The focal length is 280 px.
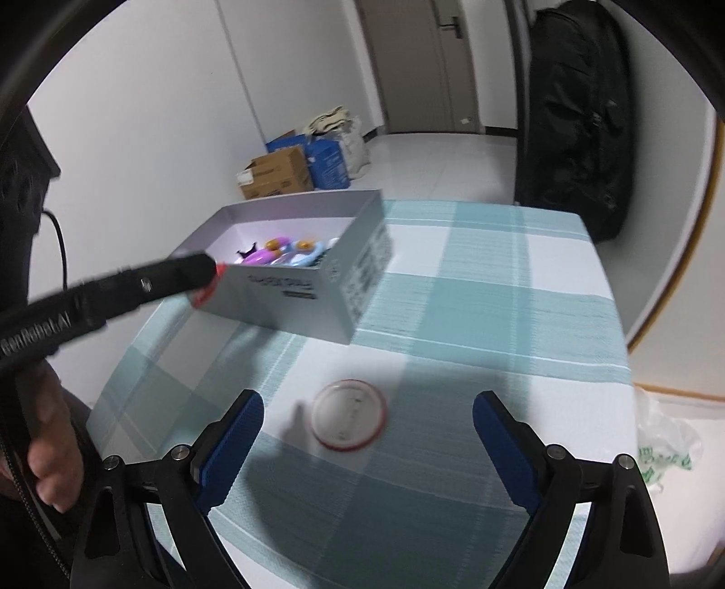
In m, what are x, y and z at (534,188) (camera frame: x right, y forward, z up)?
(0.277, 0.373, 0.211)

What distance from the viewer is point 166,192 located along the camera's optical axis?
0.746 m

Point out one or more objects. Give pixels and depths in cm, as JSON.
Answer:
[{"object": "bench", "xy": [475, 317], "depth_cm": 17.0}, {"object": "checked cloth", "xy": [475, 290], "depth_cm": 18.6}]

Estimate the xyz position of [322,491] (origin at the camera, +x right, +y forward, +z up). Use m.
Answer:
(-0.023, 0.116, -0.087)

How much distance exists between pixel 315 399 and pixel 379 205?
5.38 inches

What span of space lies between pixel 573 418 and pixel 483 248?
152 millimetres

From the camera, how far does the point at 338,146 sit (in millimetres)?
1201

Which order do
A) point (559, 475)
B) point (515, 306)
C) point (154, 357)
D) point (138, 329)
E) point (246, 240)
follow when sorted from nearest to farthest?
point (559, 475)
point (515, 306)
point (154, 357)
point (246, 240)
point (138, 329)

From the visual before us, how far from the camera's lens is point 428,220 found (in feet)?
0.854

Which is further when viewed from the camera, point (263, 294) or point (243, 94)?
point (243, 94)

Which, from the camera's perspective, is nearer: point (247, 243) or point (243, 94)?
point (247, 243)

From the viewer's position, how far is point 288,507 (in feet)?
0.367

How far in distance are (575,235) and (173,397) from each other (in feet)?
1.220

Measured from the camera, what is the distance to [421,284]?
7.91 inches

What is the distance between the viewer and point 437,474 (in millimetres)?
112

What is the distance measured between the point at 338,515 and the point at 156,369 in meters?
0.205

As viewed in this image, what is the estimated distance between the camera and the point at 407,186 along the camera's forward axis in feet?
4.184

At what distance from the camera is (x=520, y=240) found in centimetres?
21.2
